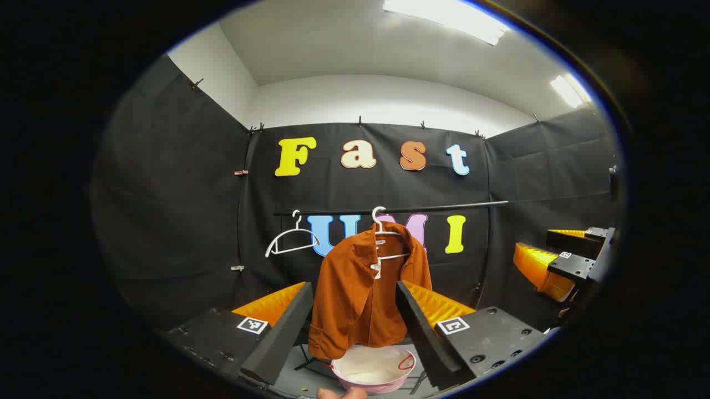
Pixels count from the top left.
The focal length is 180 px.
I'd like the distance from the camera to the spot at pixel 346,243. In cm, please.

approximately 51.5 cm

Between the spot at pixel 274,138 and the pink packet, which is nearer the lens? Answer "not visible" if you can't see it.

not visible

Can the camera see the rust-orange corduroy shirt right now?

yes

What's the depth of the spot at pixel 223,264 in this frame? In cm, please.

approximately 81.3 cm

